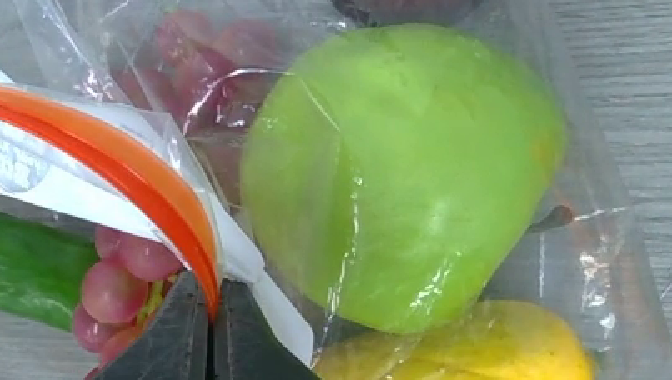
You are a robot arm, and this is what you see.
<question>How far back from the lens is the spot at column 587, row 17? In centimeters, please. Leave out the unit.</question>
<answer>22.6</answer>
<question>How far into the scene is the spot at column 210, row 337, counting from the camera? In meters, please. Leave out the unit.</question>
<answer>0.112</answer>
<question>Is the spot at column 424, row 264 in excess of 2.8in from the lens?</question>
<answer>Yep</answer>
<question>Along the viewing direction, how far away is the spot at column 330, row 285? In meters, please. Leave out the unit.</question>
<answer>0.173</answer>
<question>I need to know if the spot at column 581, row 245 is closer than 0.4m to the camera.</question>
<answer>Yep</answer>
